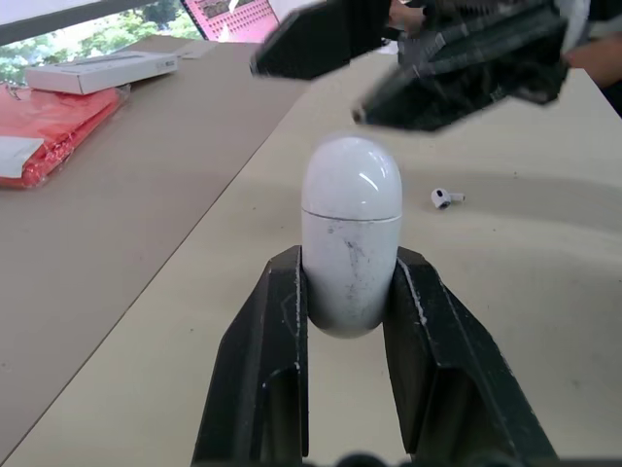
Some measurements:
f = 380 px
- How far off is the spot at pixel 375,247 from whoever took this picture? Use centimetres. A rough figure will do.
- 8 centimetres
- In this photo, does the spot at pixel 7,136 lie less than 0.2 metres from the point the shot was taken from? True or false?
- false
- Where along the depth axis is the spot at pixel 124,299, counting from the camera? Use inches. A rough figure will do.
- 9 inches
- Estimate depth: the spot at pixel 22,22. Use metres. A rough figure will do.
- 0.69 metres
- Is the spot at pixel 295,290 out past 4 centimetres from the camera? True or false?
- true
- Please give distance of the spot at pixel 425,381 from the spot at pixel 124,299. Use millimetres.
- 215 millimetres
